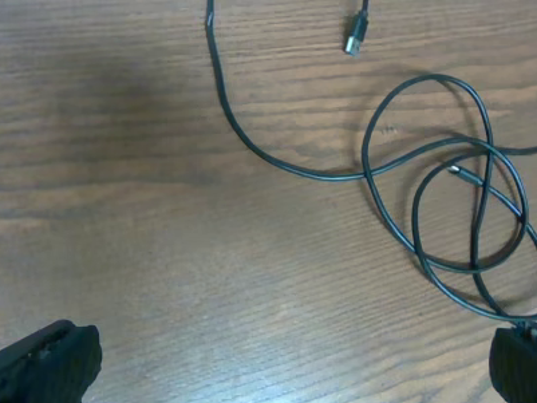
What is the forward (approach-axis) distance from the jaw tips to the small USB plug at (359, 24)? Around 30.5 cm to go.
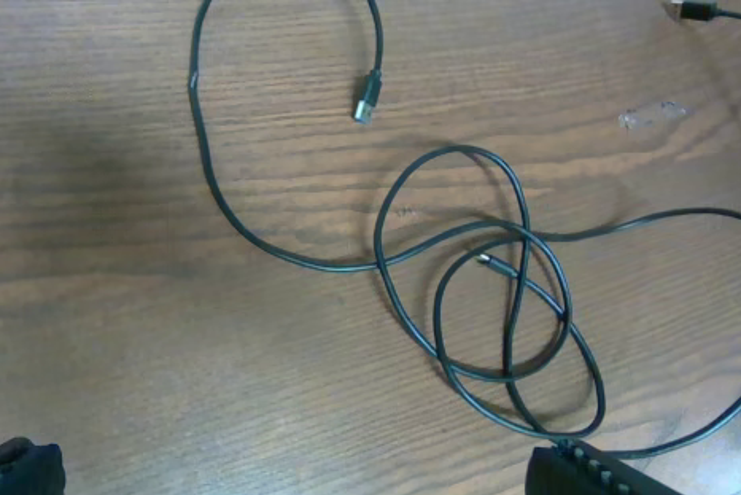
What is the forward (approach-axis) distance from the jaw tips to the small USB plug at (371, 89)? Around 30.3 cm to go.
